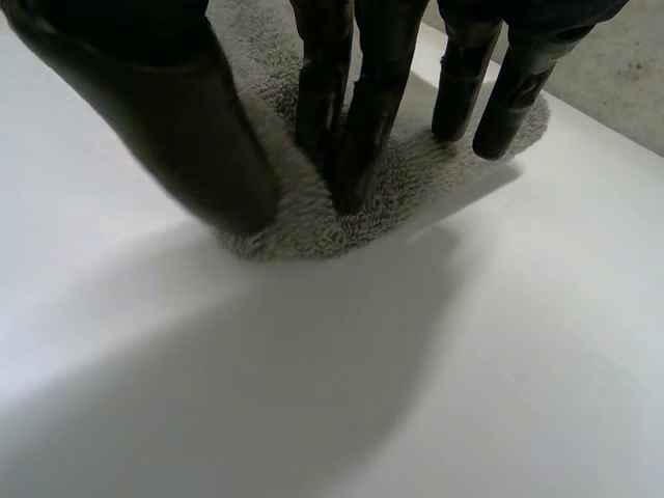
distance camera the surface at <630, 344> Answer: Roughly 26.9 cm.
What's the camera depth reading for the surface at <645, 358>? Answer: Roughly 26.5 cm.
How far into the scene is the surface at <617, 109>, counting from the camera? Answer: Roughly 56.7 cm.
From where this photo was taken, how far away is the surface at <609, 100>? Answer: Roughly 56.9 cm.
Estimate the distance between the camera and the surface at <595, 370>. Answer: Roughly 24.7 cm.
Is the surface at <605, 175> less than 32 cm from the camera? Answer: No.
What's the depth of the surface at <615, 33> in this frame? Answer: Roughly 54.3 cm.
